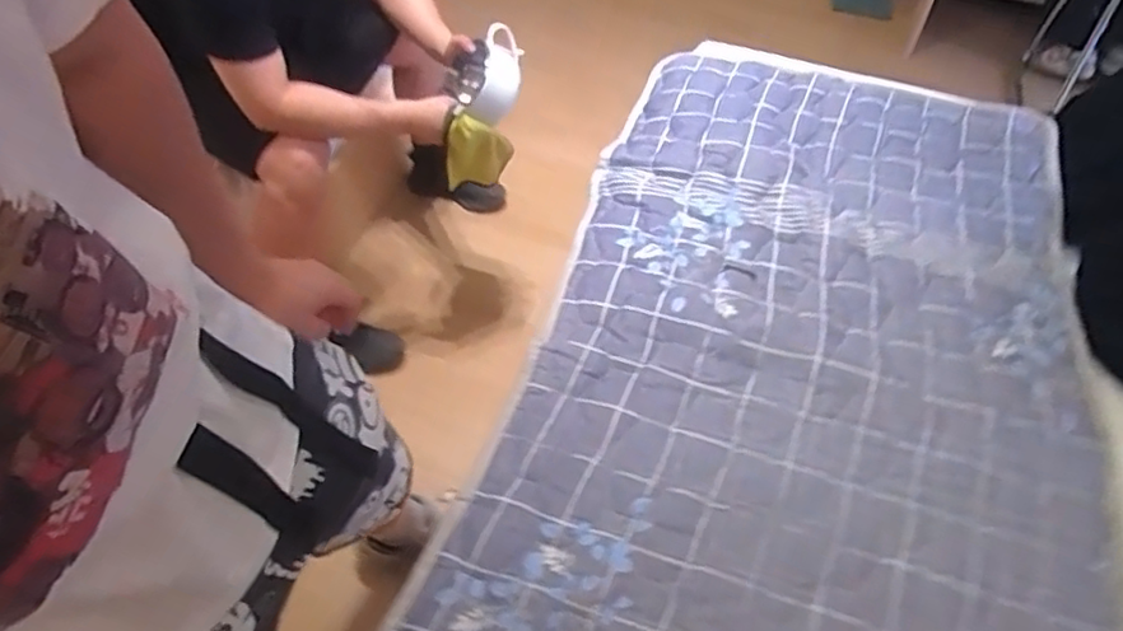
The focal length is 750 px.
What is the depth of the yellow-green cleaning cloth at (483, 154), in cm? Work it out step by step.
Edges: (454, 110), (453, 190)
Physical span: about 15.5 cm
Apparent span = sqrt((454 - 453)^2 + (190 - 110)^2) = 80 px
Depth = focal length * physical span / apparent span = 750 * 15.5 / 80 = 145.3 cm
